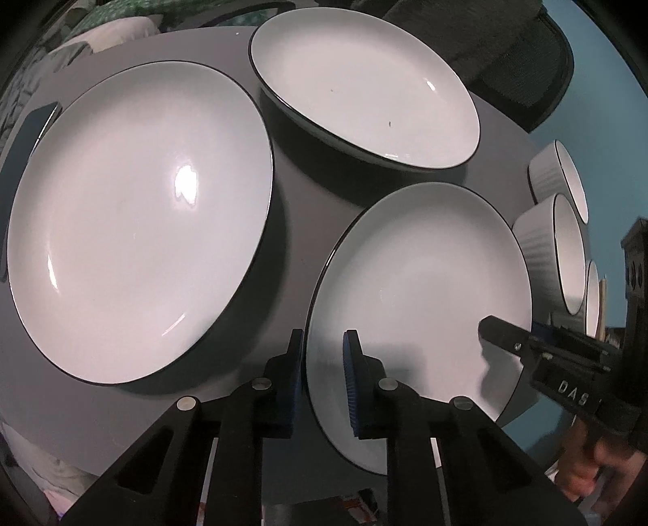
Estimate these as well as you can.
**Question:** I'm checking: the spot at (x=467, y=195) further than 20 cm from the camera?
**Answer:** No.

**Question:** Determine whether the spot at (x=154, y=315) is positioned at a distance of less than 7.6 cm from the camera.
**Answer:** No.

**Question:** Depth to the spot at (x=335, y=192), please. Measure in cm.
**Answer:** Approximately 14.3 cm.

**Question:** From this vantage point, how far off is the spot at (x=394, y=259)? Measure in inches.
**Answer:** Approximately 5.0 in.

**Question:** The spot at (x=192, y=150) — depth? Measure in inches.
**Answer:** Approximately 4.7 in.

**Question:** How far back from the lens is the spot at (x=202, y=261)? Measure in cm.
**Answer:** Approximately 11.7 cm.

